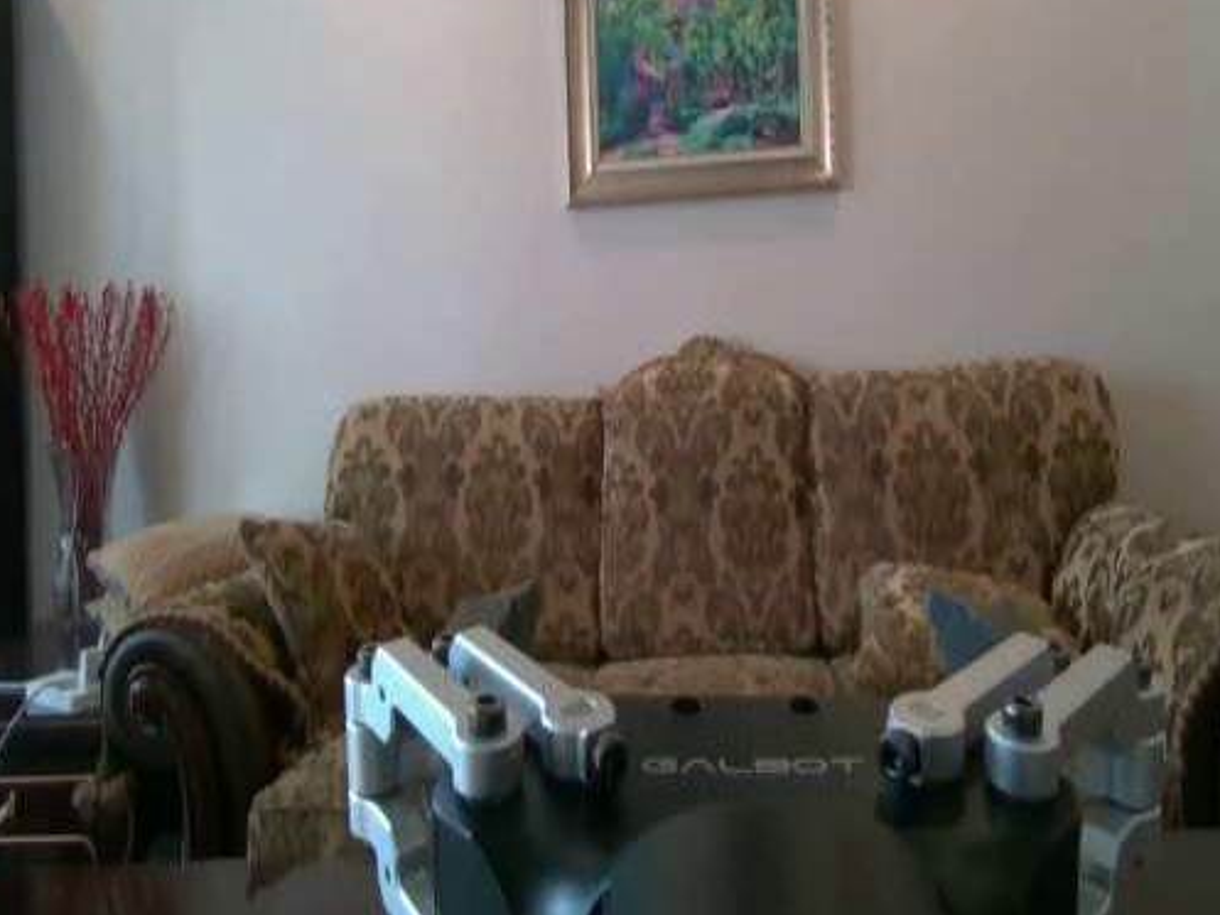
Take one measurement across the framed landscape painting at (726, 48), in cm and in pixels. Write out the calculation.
Real size ≈ 77.9 cm
Edges: (566, 61), (833, 40)
Apparent size = √((833 - 566)² + (61 - 40)²) = 268 px
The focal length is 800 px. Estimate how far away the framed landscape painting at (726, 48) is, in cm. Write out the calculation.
Depth = focal length × real size / apparent size = 800 × 77.9 / 268 = 232.5 cm
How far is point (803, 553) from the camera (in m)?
1.948
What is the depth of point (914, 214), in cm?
226.6
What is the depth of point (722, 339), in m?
2.300
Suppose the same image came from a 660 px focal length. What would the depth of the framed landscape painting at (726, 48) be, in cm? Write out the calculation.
Depth = focal length × real size / apparent size = 660 × 77.9 / 268 = 191.8 cm
